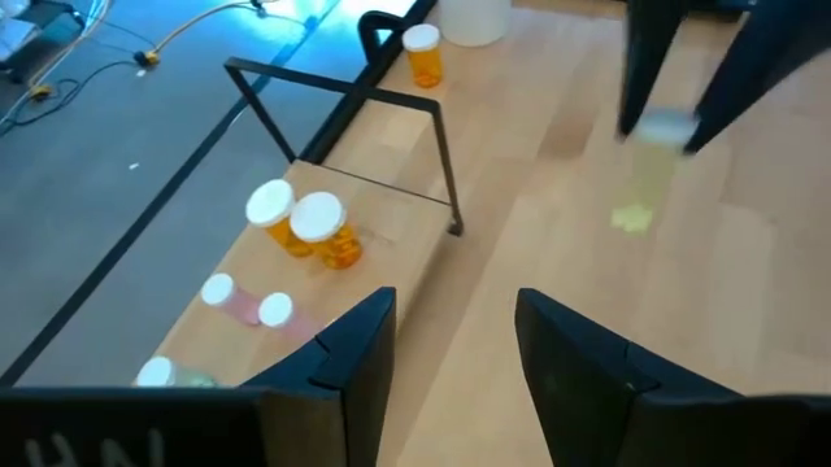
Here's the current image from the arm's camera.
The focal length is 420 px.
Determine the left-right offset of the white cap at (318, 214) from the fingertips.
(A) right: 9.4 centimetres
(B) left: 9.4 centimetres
(B) left: 9.4 centimetres

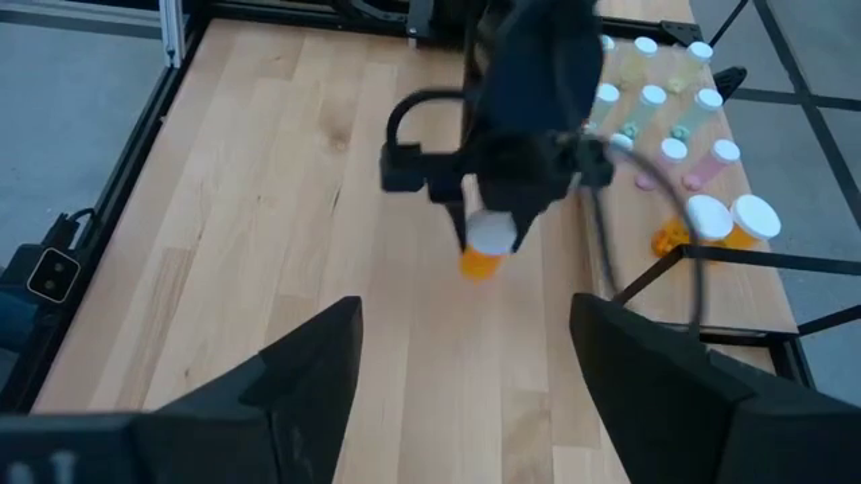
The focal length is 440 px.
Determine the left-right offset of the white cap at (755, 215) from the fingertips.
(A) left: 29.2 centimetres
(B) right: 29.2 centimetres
(B) right: 29.2 centimetres

